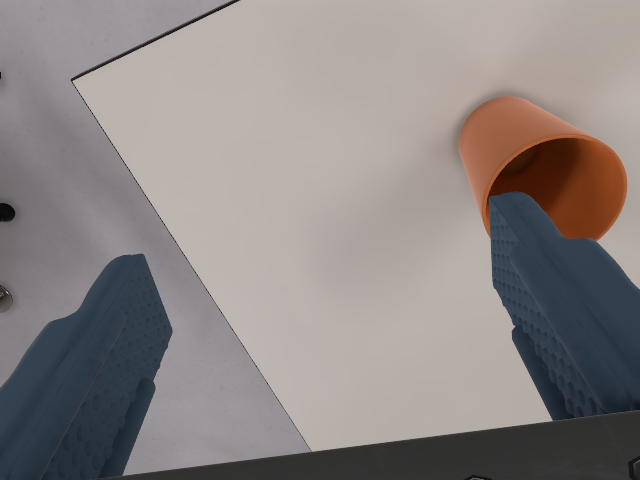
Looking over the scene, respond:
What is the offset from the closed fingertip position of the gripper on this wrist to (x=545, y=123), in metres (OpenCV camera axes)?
(0.119, -0.069, 0.131)

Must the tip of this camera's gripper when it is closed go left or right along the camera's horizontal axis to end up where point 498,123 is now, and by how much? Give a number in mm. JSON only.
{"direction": "right", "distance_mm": 103}

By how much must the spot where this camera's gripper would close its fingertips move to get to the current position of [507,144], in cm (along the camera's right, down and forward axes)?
(9.8, -5.8, 12.9)

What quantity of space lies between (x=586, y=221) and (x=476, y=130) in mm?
83

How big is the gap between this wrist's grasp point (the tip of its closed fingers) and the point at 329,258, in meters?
0.27

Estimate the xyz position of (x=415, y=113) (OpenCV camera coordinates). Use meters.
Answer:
(0.064, -0.085, 0.361)

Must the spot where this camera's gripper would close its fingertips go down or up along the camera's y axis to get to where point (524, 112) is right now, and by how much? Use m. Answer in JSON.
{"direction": "up", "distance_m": 0.081}

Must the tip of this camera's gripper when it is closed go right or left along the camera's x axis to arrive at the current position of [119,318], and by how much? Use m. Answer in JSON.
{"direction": "left", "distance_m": 0.047}

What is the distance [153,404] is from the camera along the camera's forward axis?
179.8cm

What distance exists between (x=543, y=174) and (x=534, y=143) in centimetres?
9.8

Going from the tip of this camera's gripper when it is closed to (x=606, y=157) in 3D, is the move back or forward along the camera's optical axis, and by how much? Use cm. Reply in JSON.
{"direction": "forward", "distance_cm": 12.8}

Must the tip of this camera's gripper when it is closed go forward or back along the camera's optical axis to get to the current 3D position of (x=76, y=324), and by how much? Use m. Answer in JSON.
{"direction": "back", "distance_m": 0.033}

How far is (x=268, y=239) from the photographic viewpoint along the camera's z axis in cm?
41.1

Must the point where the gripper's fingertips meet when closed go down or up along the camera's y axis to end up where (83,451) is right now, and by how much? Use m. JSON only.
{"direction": "down", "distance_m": 0.034}

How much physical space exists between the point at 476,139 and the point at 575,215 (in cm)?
7.2

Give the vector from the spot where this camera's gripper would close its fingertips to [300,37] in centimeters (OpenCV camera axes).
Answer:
(-1.2, -13.4, 18.4)

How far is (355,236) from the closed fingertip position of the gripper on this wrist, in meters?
0.26

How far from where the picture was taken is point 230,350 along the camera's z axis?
1676 mm

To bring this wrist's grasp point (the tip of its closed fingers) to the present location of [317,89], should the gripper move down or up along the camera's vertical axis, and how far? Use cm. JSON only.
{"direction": "up", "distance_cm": 10.6}

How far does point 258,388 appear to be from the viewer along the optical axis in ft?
5.76
